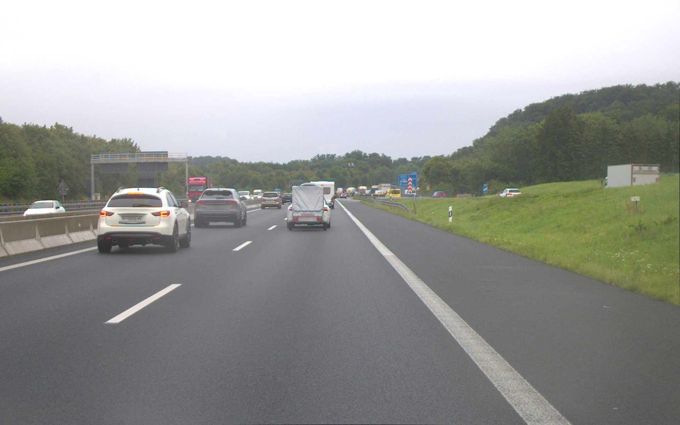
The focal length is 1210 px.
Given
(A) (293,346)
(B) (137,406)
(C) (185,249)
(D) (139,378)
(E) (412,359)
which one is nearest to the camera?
(B) (137,406)

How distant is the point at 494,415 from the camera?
27.1 feet

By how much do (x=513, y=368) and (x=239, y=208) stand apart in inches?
1630

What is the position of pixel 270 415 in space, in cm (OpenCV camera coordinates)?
(-46, 140, 822)

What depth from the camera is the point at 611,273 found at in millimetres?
21681

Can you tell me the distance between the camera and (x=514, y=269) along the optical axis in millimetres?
23882

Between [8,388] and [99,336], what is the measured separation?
10.7 feet

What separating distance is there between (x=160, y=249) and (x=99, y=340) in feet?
57.1

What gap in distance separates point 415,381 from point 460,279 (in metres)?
11.2

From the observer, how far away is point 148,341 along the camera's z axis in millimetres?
12047

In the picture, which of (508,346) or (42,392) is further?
(508,346)

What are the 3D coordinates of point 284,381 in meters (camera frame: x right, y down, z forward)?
(-0.43, 1.38, 9.68)

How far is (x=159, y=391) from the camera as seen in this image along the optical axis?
903cm

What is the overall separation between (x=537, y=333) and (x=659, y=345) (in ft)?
4.78

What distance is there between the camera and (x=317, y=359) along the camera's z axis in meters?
10.9

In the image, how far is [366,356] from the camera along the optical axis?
11.1 meters

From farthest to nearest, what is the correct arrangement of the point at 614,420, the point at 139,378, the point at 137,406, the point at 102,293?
the point at 102,293, the point at 139,378, the point at 137,406, the point at 614,420

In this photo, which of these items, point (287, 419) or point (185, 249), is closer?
point (287, 419)

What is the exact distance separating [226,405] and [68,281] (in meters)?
11.9

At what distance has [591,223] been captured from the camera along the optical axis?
41.1 m

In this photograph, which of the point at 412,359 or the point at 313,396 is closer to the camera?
the point at 313,396

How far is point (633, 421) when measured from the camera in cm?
792

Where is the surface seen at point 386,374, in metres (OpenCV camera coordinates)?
(0.40, 1.36, 9.99)
